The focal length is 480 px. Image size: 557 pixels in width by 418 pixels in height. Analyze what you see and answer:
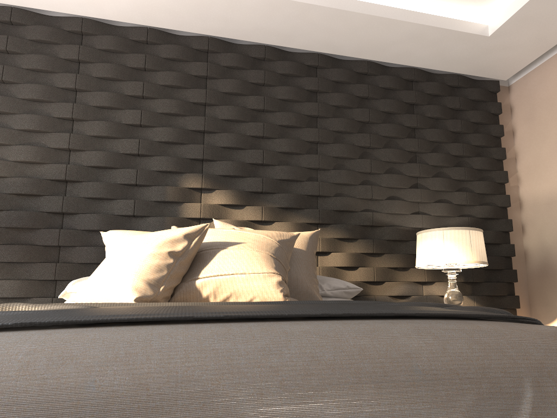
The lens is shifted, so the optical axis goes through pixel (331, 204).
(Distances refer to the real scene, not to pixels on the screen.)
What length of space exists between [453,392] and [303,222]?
91.8 inches

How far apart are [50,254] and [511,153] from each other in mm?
3496

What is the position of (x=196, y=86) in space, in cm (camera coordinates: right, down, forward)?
(-92, -81, 329)

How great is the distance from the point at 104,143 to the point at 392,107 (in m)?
2.05

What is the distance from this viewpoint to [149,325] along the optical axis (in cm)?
112

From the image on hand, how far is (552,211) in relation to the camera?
3.62 meters

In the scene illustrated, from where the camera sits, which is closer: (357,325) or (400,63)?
(357,325)

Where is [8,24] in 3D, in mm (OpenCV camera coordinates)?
(-2031, -1135, 3018)

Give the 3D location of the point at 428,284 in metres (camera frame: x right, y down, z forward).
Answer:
(0.72, 0.59, 3.52)

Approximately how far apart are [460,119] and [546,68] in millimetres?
752

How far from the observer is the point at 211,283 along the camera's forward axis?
2.02 meters

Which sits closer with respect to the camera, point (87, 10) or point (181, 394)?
point (181, 394)

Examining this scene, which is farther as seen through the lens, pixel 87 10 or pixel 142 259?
pixel 87 10

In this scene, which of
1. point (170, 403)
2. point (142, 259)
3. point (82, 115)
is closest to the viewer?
point (170, 403)

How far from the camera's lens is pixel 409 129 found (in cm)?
374

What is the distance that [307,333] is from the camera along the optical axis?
3.62 feet

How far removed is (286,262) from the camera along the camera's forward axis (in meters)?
2.30

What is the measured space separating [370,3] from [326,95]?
72cm

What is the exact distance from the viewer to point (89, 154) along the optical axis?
117 inches

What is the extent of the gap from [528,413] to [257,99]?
2776mm

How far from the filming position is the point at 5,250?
2730mm

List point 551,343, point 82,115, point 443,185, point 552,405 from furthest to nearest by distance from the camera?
point 443,185, point 82,115, point 551,343, point 552,405

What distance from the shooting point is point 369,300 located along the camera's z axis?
10.9 feet
